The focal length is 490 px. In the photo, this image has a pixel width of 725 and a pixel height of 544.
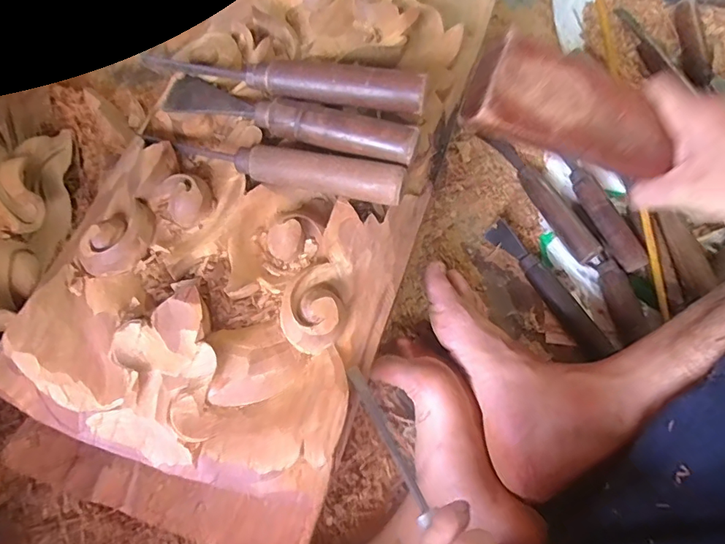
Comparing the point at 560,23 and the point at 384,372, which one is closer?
the point at 384,372

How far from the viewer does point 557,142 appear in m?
0.342

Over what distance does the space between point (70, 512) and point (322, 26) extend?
0.464 meters

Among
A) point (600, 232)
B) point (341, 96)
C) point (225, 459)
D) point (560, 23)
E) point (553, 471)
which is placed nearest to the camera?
point (225, 459)

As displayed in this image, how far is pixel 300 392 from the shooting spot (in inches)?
12.94

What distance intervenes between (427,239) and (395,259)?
0.624 feet

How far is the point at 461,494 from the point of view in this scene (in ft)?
1.313

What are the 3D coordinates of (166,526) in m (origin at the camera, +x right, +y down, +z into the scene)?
(-0.182, 0.236, 0.455)

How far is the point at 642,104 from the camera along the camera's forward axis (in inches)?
13.78

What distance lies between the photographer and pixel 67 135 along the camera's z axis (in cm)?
51.8

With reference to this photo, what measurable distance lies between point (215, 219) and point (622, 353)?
34.4 cm

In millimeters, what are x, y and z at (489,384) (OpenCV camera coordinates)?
(111, 98, 428)

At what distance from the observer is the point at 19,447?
39.3 cm

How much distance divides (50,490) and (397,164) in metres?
0.384

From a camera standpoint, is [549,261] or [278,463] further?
[549,261]

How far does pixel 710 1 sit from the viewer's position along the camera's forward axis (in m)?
0.663

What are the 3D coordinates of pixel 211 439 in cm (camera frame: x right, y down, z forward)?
(-9.6, 10.6, 31.1)

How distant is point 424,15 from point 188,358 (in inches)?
13.62

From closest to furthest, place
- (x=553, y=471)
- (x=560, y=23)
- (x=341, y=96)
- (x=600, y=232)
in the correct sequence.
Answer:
(x=341, y=96), (x=553, y=471), (x=600, y=232), (x=560, y=23)

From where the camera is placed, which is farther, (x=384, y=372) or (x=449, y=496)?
(x=384, y=372)

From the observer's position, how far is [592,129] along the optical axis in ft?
1.124

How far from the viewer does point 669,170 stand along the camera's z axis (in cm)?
36.1

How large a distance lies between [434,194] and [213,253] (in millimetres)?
299
